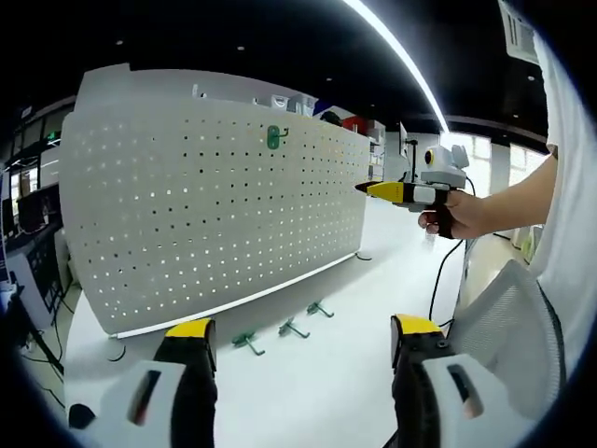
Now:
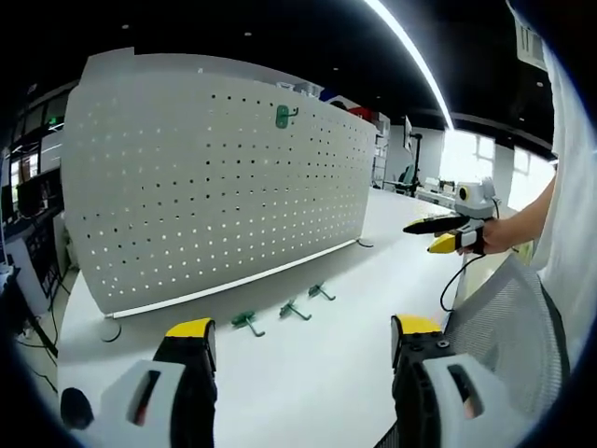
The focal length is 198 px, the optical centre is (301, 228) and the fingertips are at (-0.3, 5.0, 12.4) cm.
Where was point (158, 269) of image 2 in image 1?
[159, 292]
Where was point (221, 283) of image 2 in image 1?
[221, 303]
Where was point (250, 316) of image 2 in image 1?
[250, 336]
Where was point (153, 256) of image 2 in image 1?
[153, 279]
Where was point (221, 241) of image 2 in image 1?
[219, 263]
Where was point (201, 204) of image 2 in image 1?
[197, 229]
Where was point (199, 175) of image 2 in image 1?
[194, 200]
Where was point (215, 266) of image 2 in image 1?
[215, 287]
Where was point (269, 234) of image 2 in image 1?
[266, 255]
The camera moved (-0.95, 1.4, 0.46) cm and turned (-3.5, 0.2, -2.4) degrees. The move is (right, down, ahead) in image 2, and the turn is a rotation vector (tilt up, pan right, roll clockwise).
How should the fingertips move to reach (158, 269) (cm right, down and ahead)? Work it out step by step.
Match in image 1: (159, 292)
Lens distortion: too large to triangulate
Estimated depth ≈ 24.7 cm
Right of the camera ≈ -22.7 cm
Down from the camera ≈ 6.4 cm
From the fingertips = (right, down, depth) - fingertips = (-22.7, 6.4, 24.7) - (-0.3, 5.0, 12.4) = (-22.4, 1.4, 12.3) cm
Between the fingers? no
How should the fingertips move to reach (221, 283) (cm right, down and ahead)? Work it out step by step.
Match in image 1: (221, 303)
Lens distortion: too large to triangulate
Estimated depth ≈ 33.9 cm
Right of the camera ≈ -15.0 cm
Down from the camera ≈ 10.3 cm
From the fingertips = (right, down, depth) - fingertips = (-15.0, 10.3, 33.9) - (-0.3, 5.0, 12.4) = (-14.7, 5.3, 21.5) cm
Between the fingers? no
